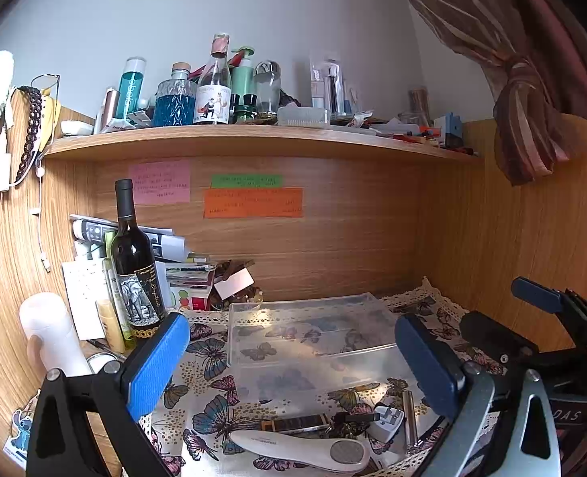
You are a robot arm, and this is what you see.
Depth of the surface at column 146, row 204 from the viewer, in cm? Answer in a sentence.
Measured from the camera, the surface at column 146, row 204 is 45.1 cm away.
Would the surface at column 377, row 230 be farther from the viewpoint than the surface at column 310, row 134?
Yes.
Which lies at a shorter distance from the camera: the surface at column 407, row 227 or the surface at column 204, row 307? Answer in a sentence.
Of the surface at column 407, row 227 and the surface at column 204, row 307, nearest the camera position is the surface at column 204, row 307.
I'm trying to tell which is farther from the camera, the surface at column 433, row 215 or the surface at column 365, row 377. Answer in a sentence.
Of the surface at column 433, row 215 and the surface at column 365, row 377, the one farther from the camera is the surface at column 433, row 215.
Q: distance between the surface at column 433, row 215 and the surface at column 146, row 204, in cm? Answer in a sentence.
A string stretched from the surface at column 433, row 215 to the surface at column 146, row 204 would measure 65.0 cm.
